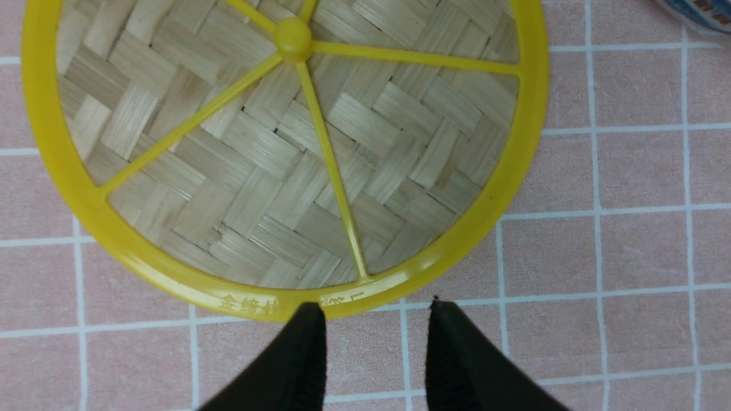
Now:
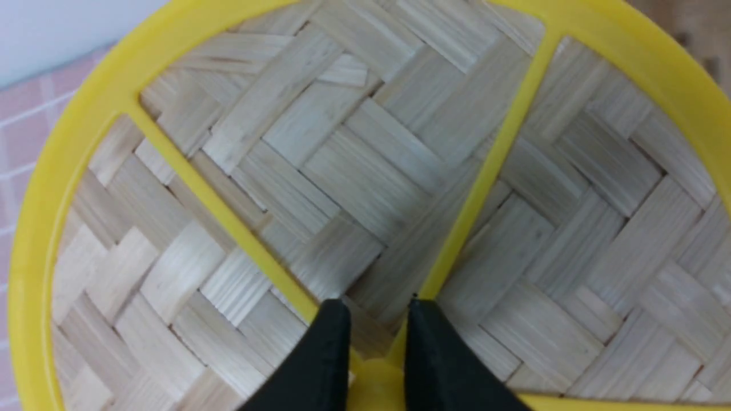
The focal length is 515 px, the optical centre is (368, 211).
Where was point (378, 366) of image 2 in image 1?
moved
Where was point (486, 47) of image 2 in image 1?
out of view
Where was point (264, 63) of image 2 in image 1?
out of view
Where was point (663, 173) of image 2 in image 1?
out of view
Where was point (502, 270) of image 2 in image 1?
out of view
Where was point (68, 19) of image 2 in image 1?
out of view
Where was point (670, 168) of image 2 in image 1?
out of view
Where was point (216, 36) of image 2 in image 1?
out of view
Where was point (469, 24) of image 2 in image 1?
out of view
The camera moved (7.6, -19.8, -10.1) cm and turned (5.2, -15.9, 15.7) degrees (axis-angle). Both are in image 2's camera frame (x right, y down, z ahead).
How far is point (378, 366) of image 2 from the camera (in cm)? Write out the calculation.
In image 1: it moved, so can't triangulate
Estimated depth: about 11.6 cm
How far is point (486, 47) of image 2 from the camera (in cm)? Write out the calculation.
In image 1: out of view, so can't triangulate
Estimated depth: about 14.1 cm
